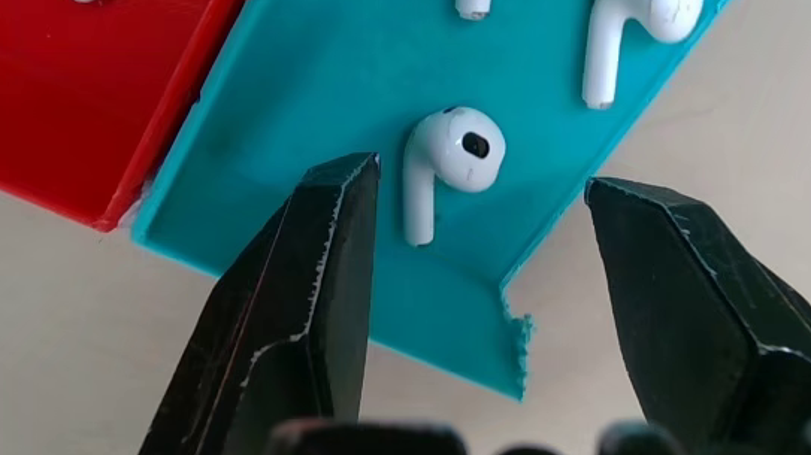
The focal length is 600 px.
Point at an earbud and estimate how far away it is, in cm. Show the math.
Location: (448, 161)
Endpoints: (403, 202), (491, 119)
Apparent size = √((491 − 403)² + (202 − 119)²) = 121 px
True size ≈ 2.5 cm
Depth = focal length × true size ÷ apparent size = 600 × 2.5 ÷ 121 = 12.4 cm
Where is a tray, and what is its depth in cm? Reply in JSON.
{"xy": [333, 54], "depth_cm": 11.1}
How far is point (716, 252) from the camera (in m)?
0.072
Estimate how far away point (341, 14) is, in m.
0.109
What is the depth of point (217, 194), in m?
0.105
